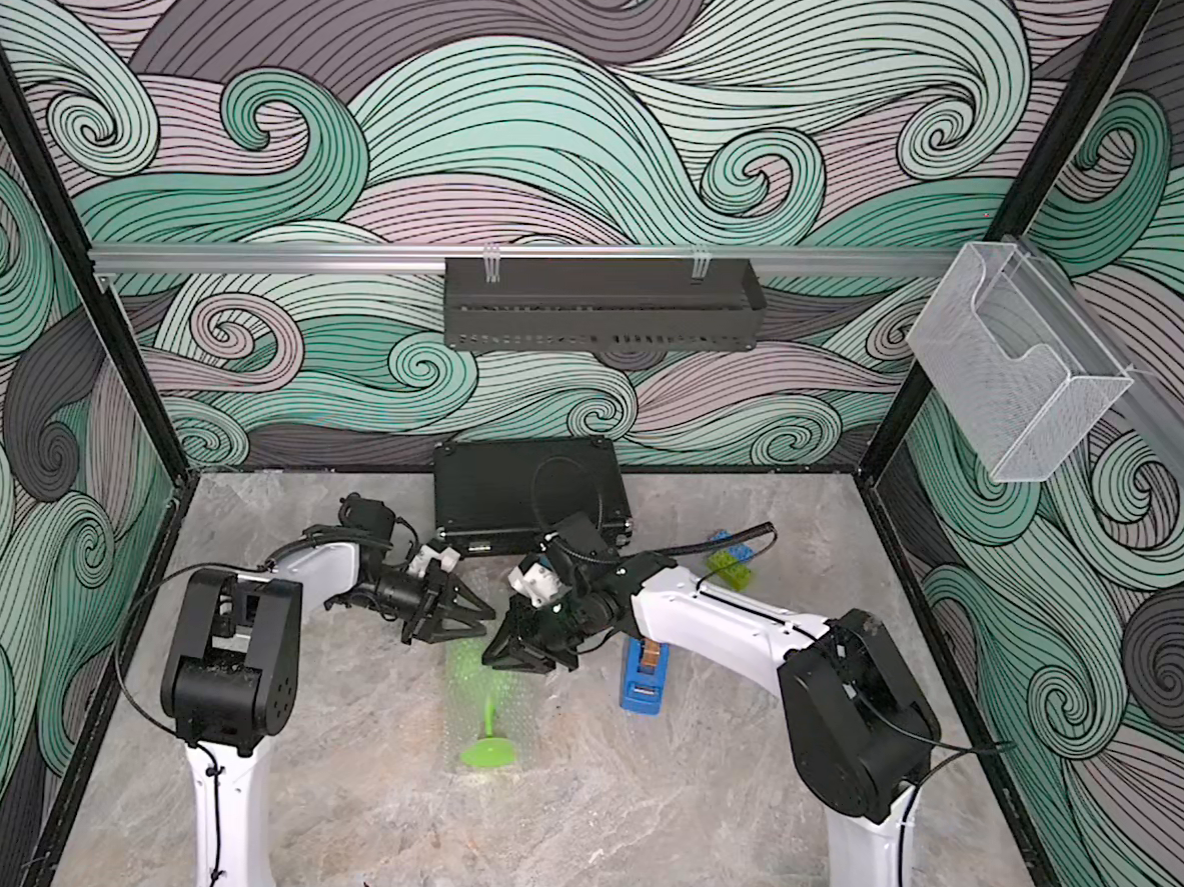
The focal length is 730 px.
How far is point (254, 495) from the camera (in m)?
1.212
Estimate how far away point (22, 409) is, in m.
0.876
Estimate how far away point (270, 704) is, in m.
0.573
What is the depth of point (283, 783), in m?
0.896
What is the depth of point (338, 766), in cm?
90.9
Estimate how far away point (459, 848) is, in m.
0.843
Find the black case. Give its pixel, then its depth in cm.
(533, 491), 79.8 cm
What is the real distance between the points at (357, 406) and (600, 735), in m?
0.644
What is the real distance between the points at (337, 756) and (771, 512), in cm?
76.7
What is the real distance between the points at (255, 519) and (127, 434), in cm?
23.0
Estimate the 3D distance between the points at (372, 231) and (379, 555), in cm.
44.4
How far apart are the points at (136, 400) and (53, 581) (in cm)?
33.3
